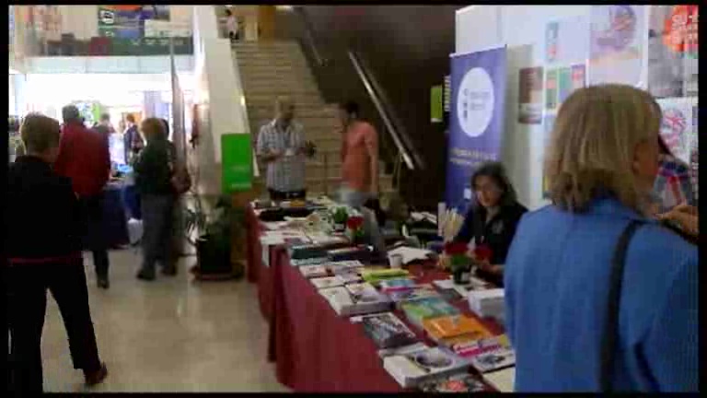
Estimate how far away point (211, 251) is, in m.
5.473
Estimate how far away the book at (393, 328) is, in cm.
194.6
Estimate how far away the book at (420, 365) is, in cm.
169.0
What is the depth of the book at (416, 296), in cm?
232.4
